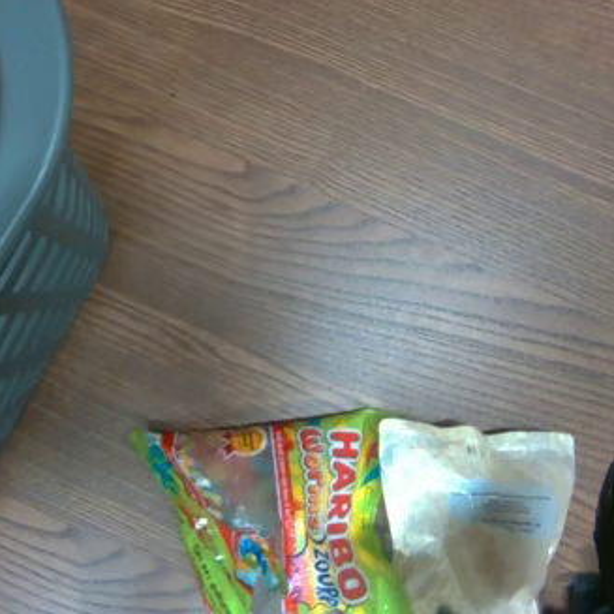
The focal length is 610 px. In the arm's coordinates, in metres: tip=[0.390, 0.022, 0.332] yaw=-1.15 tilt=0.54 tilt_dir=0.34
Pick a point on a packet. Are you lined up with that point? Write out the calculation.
Packet: pixel (271, 485)
Going straight down, the gripper lands at: (248, 363)
Gap right in the picture ≈ 0.015 m
Gap up in the picture ≈ -0.075 m
Picture right, in the arm's axes = (cos(yaw), sin(yaw)) = (cos(-1.15), sin(-1.15)) = (0.408, -0.913)
Picture up, in the arm's axes = (-sin(yaw), cos(yaw)) = (0.913, 0.408)
Move = gap right * picture right + gap up * picture up = 0.015 * (0.408, -0.913) + (-0.075) * (0.913, 0.408) = (-0.062, -0.044) m
New position = tip + move = (0.390, 0.022) + (-0.062, -0.044) = (0.328, -0.022) m
Length of the move = sqrt((-0.062)^2 + (-0.044)^2) = 0.076 m
Lined up (within 0.02 m)? 0.076 >= 0.02, so no
